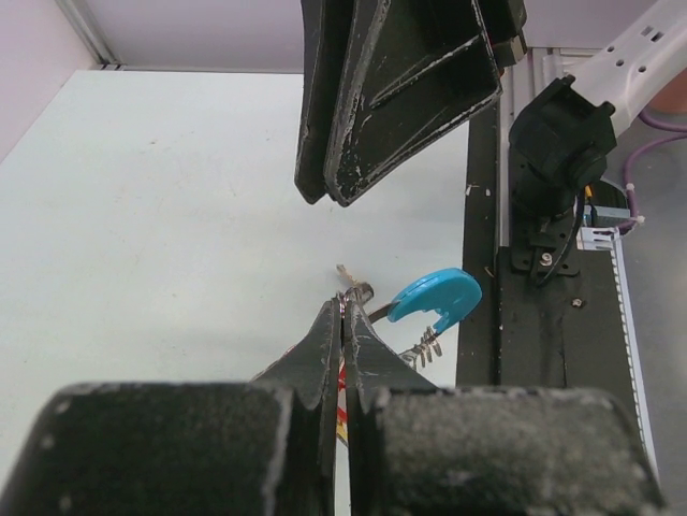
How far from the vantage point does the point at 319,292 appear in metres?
0.47

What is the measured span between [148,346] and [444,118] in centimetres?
41.7

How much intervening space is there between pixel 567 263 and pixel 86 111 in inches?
29.88

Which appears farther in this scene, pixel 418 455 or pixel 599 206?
pixel 599 206

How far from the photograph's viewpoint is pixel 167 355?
450 mm

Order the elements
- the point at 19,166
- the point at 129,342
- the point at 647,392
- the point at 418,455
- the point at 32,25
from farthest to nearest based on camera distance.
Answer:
the point at 32,25, the point at 19,166, the point at 129,342, the point at 647,392, the point at 418,455

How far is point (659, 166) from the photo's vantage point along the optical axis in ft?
1.68

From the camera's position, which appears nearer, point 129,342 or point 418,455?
point 418,455

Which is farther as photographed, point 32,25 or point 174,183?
point 32,25

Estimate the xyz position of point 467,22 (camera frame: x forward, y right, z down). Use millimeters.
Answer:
(156, 45, -90)

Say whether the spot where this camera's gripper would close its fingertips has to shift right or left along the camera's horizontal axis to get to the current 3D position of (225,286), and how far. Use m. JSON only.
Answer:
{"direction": "left", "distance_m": 0.140}

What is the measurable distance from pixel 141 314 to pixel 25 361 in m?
0.13

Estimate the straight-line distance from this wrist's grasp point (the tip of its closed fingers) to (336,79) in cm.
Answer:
9.2

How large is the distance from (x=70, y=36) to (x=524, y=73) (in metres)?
0.79

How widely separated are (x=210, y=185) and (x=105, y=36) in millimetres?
466

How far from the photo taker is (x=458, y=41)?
0.528 ft

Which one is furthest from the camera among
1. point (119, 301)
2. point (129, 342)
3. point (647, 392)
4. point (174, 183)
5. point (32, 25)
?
point (32, 25)

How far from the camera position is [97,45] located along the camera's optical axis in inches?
31.13

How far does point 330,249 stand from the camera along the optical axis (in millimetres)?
503

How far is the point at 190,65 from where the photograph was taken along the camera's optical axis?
2.639 feet

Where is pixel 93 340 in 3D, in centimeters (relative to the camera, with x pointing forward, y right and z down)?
(46.9, -28.5, 8.9)

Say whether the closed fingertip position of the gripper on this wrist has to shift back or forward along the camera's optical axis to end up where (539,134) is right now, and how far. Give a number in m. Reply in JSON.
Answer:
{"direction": "forward", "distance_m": 0.241}

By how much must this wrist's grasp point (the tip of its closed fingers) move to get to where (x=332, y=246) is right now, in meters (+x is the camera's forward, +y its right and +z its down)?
(0.355, -0.016, -0.035)

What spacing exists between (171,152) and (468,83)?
1.830 feet

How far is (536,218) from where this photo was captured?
0.48 m

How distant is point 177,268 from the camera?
0.51 m

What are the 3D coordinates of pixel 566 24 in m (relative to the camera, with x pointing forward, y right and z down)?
(0.629, 0.332, -0.359)
